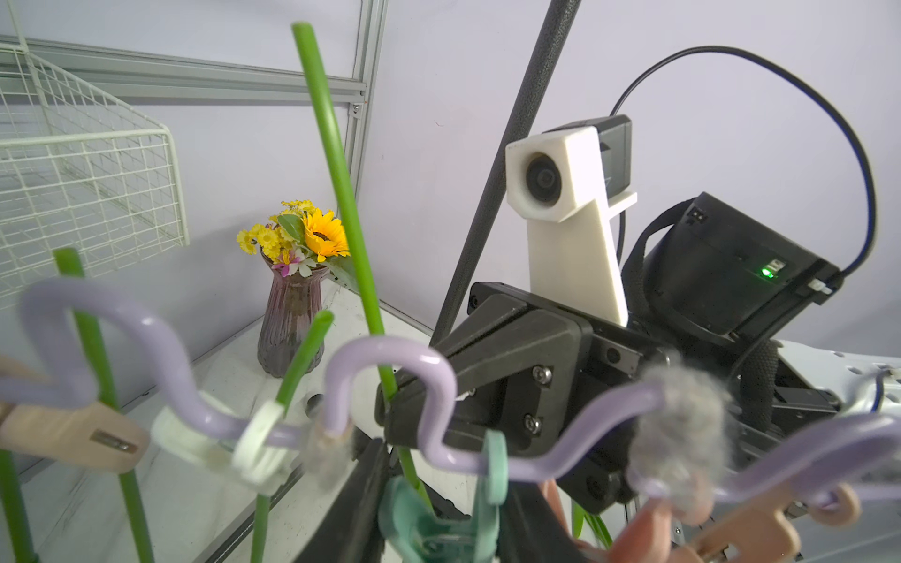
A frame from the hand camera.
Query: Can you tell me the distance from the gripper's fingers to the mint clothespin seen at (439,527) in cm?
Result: Approx. 1.7 cm
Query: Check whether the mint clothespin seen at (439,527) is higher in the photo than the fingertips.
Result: No
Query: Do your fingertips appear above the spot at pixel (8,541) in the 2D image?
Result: Yes
